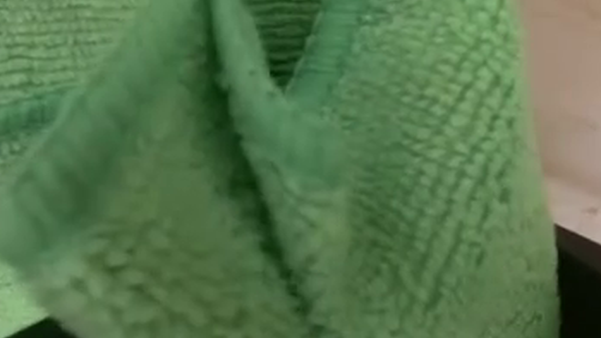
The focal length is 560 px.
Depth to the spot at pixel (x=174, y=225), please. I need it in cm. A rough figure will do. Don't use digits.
Seven centimetres.

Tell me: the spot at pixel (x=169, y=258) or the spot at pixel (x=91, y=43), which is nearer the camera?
The spot at pixel (x=169, y=258).

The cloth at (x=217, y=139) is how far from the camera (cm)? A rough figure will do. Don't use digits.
Eight centimetres.

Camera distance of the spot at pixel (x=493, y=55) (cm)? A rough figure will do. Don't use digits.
Seven centimetres.

